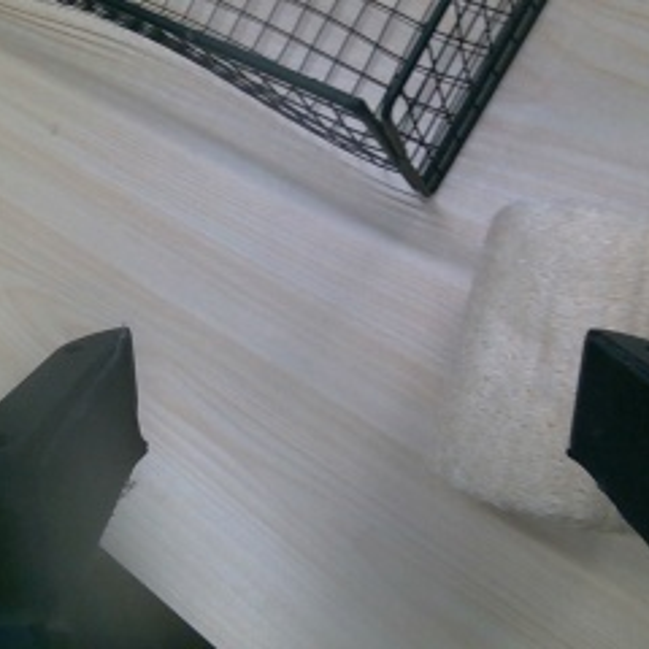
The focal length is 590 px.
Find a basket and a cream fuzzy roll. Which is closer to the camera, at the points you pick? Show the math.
Basket: pixel (339, 60), depth ≈ 23.1 cm
Cream fuzzy roll: pixel (588, 269), depth ≈ 14.0 cm
Depths: 14.0 < 23.1
Answer: cream fuzzy roll
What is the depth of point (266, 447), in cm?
23.0
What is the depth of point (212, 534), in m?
0.235
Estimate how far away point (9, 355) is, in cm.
28.4
